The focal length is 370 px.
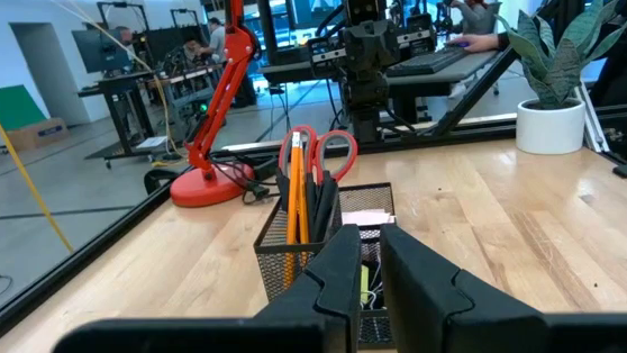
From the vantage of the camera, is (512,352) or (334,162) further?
(334,162)

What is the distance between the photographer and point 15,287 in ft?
6.948

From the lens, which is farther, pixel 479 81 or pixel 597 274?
pixel 479 81

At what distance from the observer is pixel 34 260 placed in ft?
7.864

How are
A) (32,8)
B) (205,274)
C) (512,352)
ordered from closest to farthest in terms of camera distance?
(512,352) < (205,274) < (32,8)

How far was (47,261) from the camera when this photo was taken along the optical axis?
235.2 centimetres

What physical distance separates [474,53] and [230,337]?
1546 millimetres

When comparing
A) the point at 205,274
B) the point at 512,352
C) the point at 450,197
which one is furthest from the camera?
the point at 450,197

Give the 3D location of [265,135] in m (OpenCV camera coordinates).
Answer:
(-0.486, -0.423, 3.774)

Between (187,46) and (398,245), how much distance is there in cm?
501.8

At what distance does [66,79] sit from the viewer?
5.120m

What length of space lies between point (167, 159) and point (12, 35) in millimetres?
2827

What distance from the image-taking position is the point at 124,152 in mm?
4229

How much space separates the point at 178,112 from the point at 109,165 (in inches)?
37.36

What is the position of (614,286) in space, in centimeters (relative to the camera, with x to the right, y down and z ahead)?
(25.2, 9.2, 29.1)

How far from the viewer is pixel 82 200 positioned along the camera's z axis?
3266mm

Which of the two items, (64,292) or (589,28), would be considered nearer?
(64,292)

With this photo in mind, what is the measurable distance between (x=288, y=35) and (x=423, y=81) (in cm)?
53.1

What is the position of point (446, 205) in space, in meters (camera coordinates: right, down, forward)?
(0.174, 0.037, 0.467)

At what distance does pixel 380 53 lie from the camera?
48.3 centimetres

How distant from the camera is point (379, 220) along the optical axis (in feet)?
1.389

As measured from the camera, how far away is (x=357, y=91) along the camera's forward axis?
2.192 feet

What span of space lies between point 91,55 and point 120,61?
0.297 meters
